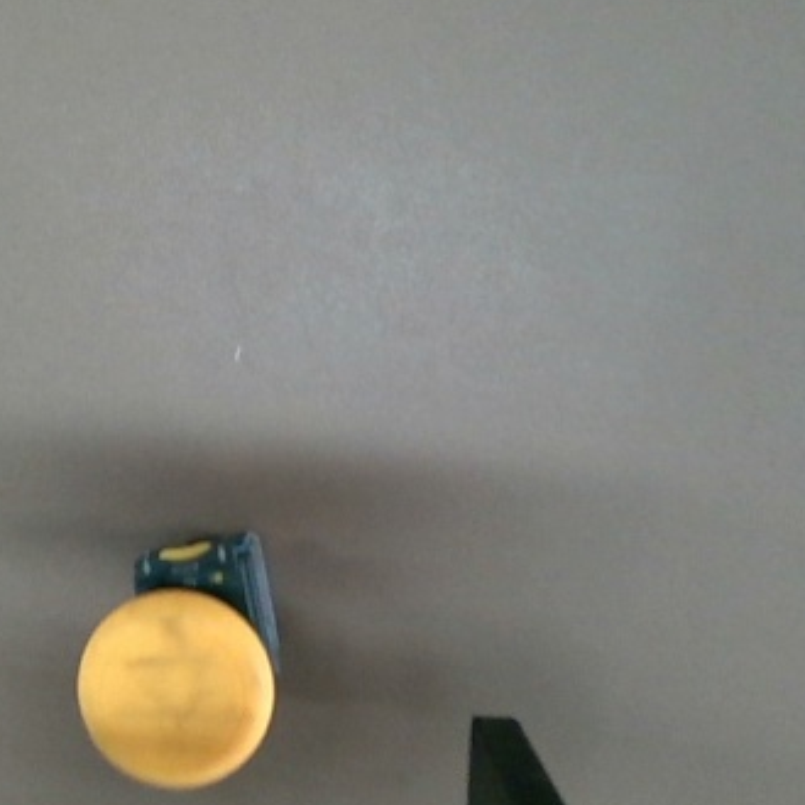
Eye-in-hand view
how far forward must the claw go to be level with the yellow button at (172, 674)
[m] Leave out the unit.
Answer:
0.021
